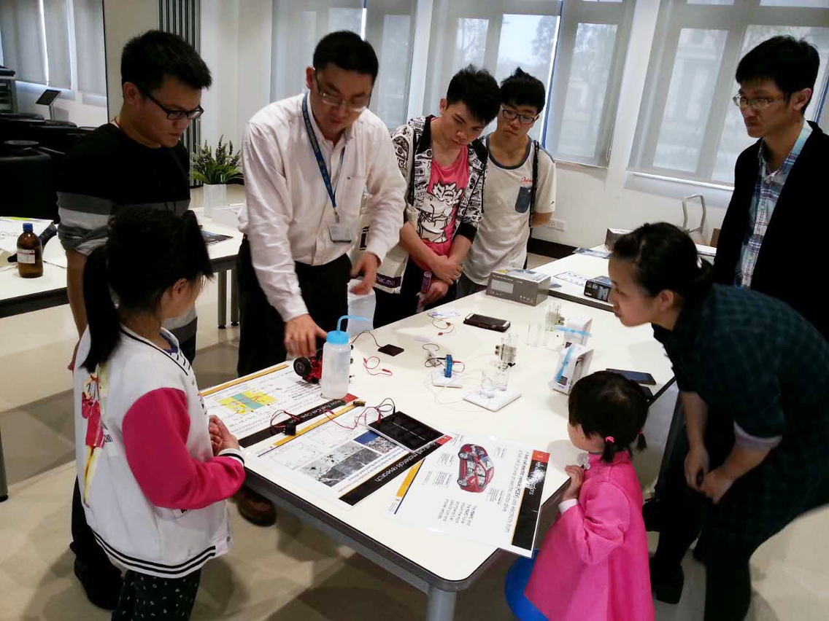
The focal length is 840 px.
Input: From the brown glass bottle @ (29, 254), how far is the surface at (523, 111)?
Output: 1.71 m.
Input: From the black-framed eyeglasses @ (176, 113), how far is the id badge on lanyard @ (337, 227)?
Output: 0.55 m.
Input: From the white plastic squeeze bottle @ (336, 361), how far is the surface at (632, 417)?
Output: 0.70 m.
